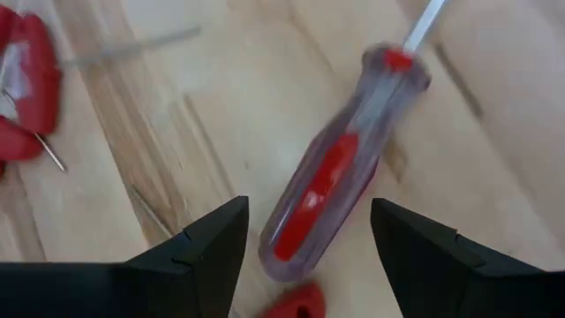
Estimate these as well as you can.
depth of pixel (x=81, y=249) relative to the screwdriver at (x=340, y=168), how much more
A) 2 inches
B) 4 inches
A)

Has pixel (x=224, y=156) got more than 10 inches of space between it and the camera?
A) No
B) Yes
A)

Please identify which of pixel (x=37, y=79) and pixel (x=375, y=34) is nearest the camera.
A) pixel (x=37, y=79)
B) pixel (x=375, y=34)
B)

